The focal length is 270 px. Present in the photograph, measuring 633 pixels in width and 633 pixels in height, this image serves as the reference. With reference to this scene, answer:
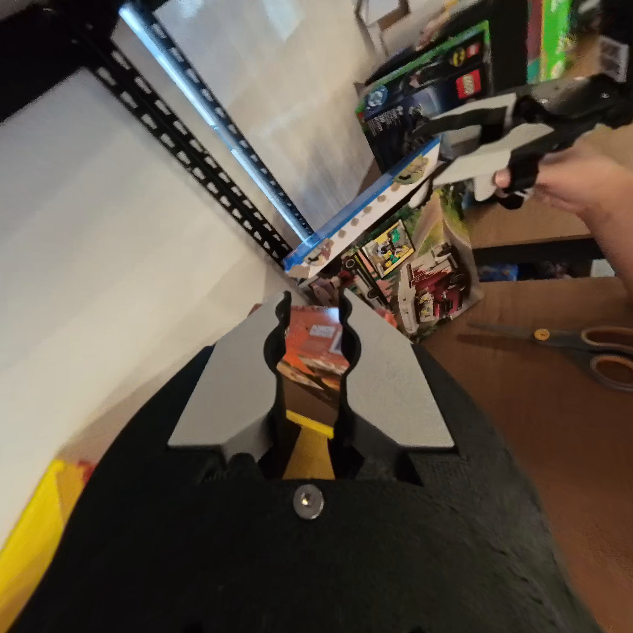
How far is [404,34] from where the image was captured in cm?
85.5

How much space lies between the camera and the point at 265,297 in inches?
23.84

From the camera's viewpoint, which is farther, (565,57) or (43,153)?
(565,57)

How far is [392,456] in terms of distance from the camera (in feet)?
0.208

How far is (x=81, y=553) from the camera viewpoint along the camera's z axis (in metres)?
0.047

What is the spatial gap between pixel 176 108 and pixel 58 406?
48.6 centimetres

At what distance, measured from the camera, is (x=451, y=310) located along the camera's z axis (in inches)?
17.60

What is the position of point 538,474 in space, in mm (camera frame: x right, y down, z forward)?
(262, 187, 313)

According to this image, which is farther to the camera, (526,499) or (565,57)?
(565,57)

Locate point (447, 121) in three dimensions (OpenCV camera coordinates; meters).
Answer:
(0.146, -0.216, 0.295)

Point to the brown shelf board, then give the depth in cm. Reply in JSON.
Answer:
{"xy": [548, 445], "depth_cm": 32.2}

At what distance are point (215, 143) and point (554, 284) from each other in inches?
24.71

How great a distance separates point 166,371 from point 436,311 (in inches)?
18.25

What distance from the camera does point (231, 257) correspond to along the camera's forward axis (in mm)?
534

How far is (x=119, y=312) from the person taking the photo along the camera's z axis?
0.396 meters

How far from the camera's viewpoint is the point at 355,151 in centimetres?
84.4

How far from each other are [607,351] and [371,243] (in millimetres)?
329
